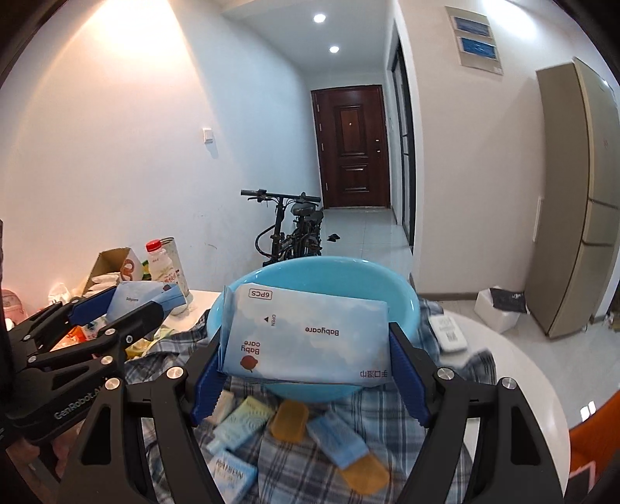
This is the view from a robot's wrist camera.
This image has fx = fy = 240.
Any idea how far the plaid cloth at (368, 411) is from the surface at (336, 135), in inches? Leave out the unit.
157.2

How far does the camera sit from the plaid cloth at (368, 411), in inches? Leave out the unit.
10.7

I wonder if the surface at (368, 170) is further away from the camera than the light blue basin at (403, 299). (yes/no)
yes

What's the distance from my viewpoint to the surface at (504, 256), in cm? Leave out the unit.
126.7

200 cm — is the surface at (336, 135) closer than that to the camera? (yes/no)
no

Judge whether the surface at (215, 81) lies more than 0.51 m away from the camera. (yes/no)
yes

